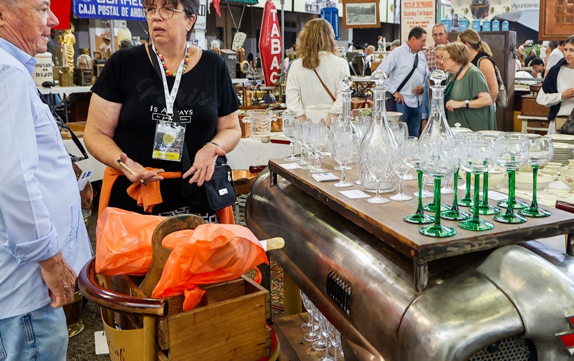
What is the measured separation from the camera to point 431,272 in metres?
1.16

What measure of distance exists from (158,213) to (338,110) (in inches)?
86.2

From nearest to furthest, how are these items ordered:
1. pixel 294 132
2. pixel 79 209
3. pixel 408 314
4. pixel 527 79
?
pixel 408 314 < pixel 79 209 < pixel 294 132 < pixel 527 79

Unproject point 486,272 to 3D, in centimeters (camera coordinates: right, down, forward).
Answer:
(42, 19, 113)

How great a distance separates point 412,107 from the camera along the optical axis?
584 cm

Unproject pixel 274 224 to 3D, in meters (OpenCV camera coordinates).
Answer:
(-0.04, 0.15, 1.96)

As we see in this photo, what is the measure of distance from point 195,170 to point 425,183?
0.85m

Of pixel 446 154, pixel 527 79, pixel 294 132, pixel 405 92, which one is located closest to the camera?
pixel 446 154

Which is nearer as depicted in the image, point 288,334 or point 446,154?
point 446,154

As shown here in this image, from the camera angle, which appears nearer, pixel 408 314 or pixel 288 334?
pixel 408 314

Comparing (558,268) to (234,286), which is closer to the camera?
(558,268)

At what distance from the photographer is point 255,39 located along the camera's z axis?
50.3 ft

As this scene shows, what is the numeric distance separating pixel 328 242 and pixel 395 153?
314mm

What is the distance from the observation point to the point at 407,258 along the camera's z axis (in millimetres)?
1236

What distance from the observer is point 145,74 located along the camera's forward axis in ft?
6.75

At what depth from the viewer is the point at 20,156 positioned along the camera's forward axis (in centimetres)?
126

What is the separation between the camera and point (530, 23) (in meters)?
22.6

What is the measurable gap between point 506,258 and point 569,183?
5.25 ft

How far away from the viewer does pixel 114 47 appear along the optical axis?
5857 millimetres

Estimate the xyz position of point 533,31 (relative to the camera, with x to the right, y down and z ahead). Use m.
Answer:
(11.70, -7.05, 25.52)

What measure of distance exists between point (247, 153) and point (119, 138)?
2268 mm

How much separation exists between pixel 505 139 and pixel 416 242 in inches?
20.7

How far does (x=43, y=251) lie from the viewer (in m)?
1.33
